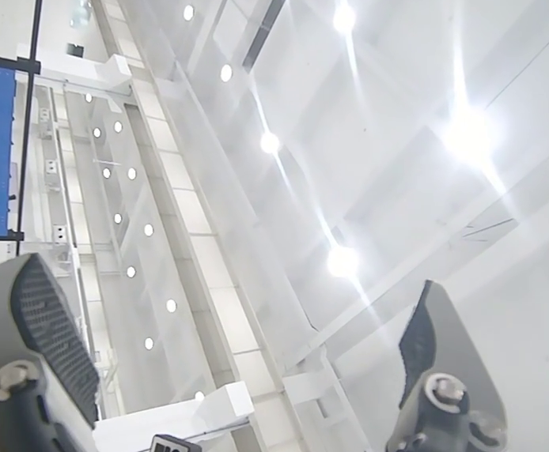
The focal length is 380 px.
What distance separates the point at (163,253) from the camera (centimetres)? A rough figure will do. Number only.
751

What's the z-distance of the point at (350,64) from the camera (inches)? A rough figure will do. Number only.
219

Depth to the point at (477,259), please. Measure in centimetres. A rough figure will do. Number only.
424

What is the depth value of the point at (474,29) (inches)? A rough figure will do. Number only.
171

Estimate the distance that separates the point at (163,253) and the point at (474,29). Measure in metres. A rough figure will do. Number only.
6.01

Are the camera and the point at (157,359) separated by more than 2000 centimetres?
nope

